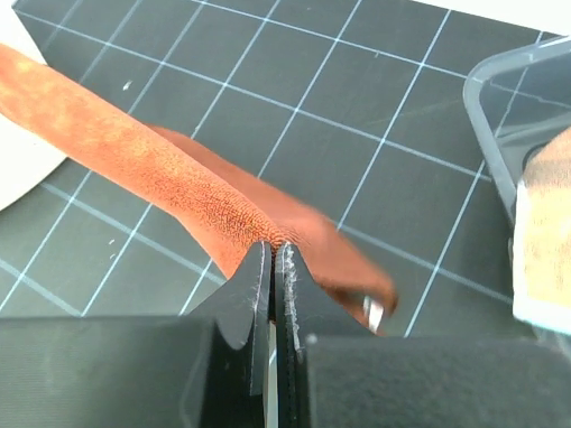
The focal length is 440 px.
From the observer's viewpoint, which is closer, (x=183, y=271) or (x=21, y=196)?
(x=183, y=271)

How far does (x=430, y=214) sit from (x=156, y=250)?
0.300m

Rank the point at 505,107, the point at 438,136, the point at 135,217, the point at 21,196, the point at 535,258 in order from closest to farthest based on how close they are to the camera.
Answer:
the point at 535,258 < the point at 505,107 < the point at 438,136 < the point at 135,217 < the point at 21,196

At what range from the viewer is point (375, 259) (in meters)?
0.442

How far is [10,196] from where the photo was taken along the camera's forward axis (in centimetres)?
54.8

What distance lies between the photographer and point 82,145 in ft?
0.724

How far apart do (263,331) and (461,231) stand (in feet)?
1.309

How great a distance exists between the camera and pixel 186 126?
54.4cm

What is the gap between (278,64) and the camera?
0.545 metres

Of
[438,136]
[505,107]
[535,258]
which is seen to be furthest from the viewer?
[438,136]

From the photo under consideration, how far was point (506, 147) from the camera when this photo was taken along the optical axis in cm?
44.2

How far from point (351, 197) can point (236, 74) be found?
22.6 centimetres

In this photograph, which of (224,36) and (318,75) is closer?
(318,75)

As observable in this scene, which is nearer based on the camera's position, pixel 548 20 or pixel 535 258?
pixel 535 258

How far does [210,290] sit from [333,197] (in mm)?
165

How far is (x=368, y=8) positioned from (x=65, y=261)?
484 millimetres

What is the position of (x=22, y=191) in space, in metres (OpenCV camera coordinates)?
(-0.336, -0.029, 0.554)

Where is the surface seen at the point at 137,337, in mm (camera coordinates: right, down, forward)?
(-11, 9, 34)

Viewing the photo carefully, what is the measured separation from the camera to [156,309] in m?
0.475

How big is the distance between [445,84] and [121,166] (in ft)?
1.312

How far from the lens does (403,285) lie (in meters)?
0.429

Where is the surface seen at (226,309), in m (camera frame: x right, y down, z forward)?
(-0.012, 0.019, 0.088)

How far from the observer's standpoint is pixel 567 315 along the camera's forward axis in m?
0.306
